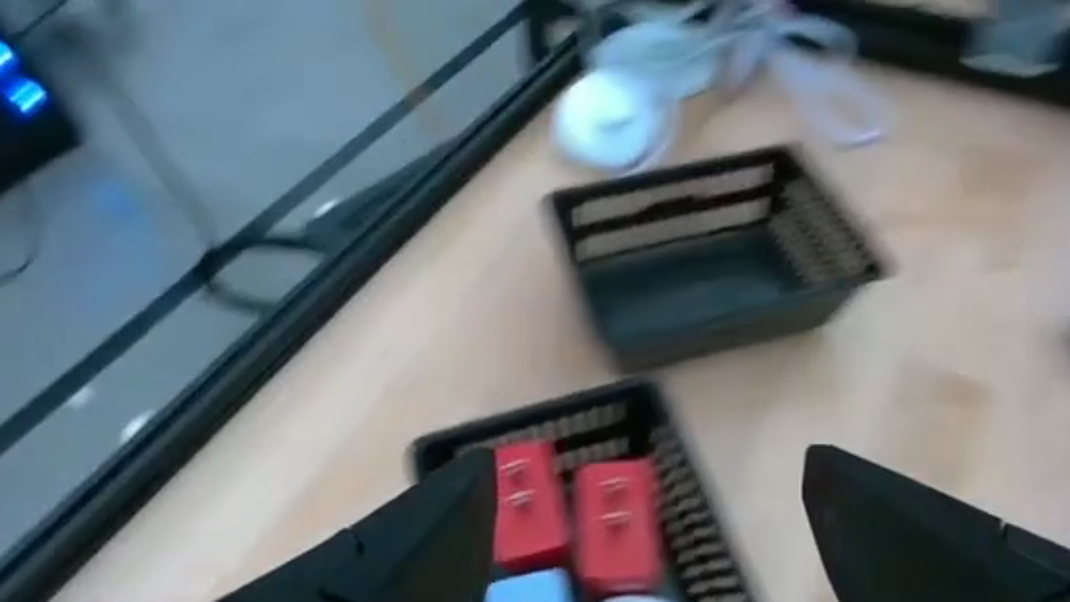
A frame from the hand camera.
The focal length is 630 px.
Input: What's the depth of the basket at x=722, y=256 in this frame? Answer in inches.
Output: Around 15.4 inches.
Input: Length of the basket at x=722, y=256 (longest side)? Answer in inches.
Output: Around 6.1 inches.
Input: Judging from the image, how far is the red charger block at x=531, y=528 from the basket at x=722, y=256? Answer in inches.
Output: Around 8.9 inches.
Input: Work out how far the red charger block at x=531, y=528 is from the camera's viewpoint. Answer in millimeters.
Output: Around 235 millimeters.
